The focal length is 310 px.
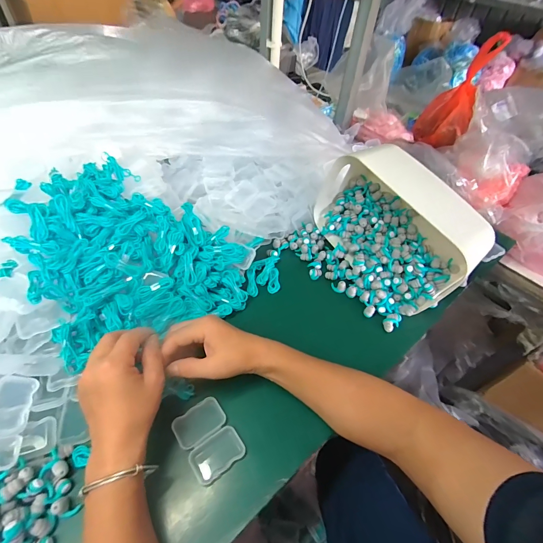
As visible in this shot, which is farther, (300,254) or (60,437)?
(300,254)

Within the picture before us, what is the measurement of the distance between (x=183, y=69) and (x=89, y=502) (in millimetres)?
733

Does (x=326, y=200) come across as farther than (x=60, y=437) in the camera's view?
Yes

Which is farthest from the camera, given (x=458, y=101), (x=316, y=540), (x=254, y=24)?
(x=254, y=24)

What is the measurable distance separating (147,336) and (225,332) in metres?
0.085

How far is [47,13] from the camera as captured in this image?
6.392ft

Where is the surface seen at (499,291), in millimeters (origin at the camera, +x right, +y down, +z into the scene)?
(528, 46, 730)

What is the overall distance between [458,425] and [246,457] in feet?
0.738

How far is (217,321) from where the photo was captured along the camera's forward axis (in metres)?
0.354

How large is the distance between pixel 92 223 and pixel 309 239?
333 mm

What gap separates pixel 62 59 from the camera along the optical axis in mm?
557

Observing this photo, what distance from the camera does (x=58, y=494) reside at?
0.307 meters

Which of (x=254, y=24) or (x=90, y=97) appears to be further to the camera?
(x=254, y=24)

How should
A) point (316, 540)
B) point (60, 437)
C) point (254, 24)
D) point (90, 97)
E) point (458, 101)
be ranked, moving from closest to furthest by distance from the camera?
point (60, 437) < point (90, 97) < point (316, 540) < point (458, 101) < point (254, 24)

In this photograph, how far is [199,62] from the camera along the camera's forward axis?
72.7 centimetres

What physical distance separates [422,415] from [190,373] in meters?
0.248

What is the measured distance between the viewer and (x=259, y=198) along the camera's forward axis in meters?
0.550

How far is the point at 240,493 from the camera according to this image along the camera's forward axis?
329mm

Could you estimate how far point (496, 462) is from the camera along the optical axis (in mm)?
268

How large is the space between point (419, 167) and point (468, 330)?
0.680 metres

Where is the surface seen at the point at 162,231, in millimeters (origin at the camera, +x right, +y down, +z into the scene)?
(-151, -56, 437)

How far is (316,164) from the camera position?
592 mm

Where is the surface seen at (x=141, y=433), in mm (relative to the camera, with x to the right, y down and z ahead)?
(-117, 145, 283)
